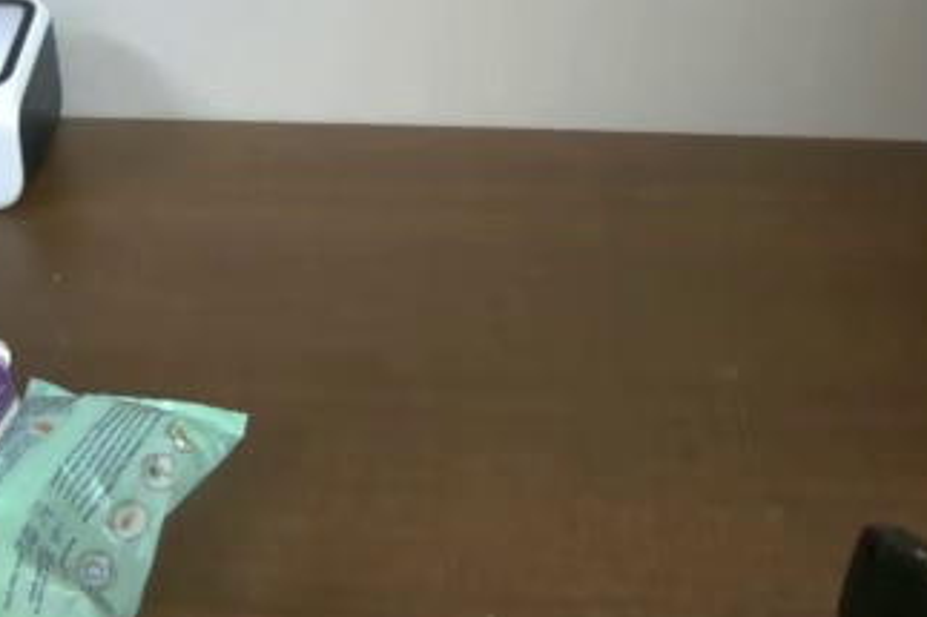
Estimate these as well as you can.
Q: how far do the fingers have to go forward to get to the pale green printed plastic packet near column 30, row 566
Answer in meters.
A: 0.122 m
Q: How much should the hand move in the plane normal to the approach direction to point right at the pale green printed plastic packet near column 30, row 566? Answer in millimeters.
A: left: 92 mm, down: 119 mm
